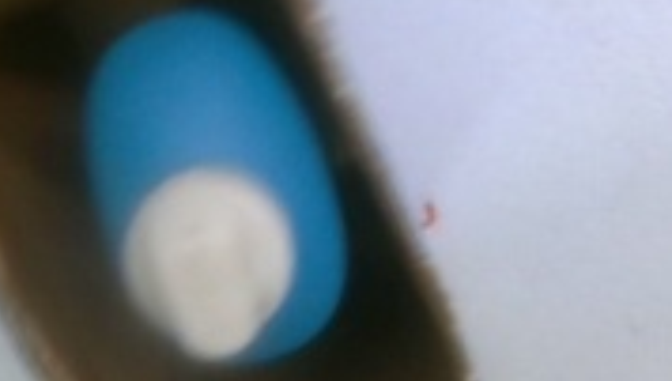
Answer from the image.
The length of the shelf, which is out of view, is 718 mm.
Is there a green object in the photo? No, nothing green is in view.
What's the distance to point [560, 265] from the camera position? ~14.3 inches.
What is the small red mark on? The pale, whitish surface
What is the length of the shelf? 718 mm
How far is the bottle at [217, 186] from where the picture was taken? ~6.2 inches.
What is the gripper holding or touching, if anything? No gripper can be made out in the photo, so nothing can be seen being held.
